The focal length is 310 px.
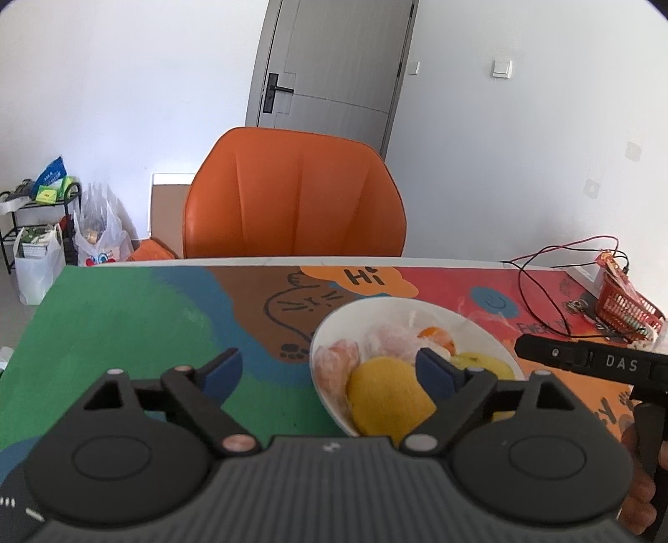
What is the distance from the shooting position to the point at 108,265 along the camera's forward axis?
341 mm

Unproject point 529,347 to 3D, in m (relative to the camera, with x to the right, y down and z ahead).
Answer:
(0.142, 0.050, 0.184)

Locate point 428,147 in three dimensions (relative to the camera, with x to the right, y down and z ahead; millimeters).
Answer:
(512, -677, 1453)

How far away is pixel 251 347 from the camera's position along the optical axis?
282 millimetres

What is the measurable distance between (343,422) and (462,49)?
164.2cm

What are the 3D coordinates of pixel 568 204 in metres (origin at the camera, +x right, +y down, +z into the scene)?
(0.769, -0.239, 0.758)

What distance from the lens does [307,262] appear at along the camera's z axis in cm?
44.9

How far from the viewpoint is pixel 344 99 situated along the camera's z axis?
1.610 meters

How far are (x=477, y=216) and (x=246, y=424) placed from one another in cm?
123.0

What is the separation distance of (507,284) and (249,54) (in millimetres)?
1635

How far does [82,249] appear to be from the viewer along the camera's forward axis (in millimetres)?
1304

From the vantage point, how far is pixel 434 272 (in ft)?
1.644

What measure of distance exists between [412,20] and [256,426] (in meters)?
2.166

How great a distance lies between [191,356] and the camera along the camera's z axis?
0.255 metres

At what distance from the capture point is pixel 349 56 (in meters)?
1.465

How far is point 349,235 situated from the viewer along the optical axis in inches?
27.39

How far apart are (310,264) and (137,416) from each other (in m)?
0.391

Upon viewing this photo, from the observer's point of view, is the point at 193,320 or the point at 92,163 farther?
the point at 92,163

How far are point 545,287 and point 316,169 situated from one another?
1.885 ft

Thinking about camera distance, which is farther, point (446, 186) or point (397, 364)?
point (446, 186)

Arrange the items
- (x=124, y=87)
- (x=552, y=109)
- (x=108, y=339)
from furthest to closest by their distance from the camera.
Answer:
(x=124, y=87), (x=552, y=109), (x=108, y=339)

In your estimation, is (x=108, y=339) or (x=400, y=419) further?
(x=108, y=339)

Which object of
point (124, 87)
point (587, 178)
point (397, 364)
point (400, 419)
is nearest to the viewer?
point (400, 419)
